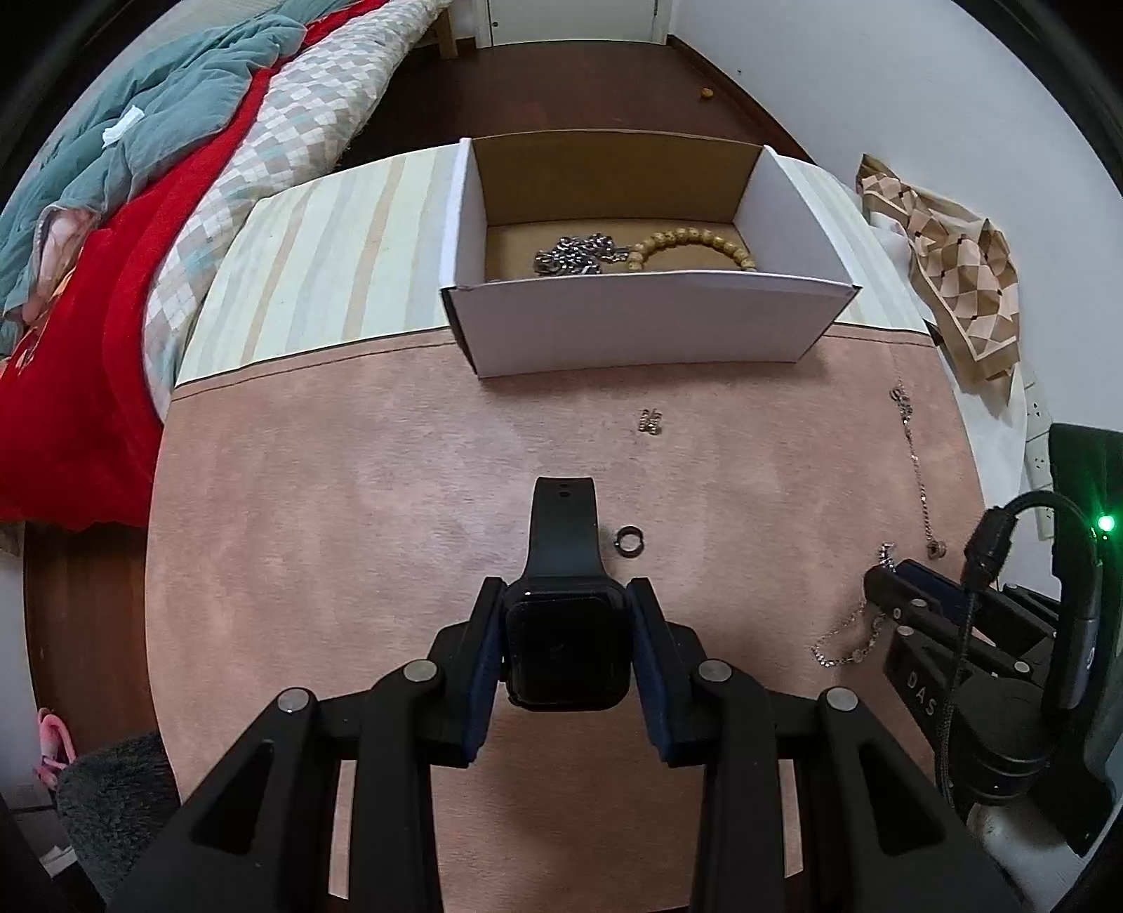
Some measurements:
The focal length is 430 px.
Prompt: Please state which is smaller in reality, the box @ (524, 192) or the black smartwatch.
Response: The black smartwatch

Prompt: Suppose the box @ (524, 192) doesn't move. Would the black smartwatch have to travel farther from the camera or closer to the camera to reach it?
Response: Farther

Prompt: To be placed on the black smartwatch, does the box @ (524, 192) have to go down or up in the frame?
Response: Down

